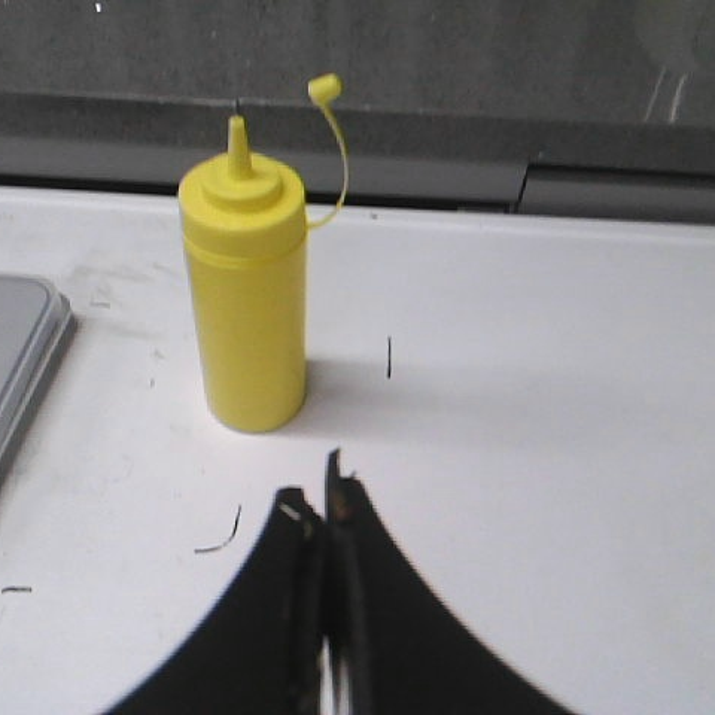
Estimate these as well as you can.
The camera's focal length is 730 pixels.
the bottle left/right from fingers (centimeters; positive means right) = -3.3
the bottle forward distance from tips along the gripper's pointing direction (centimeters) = 23.1
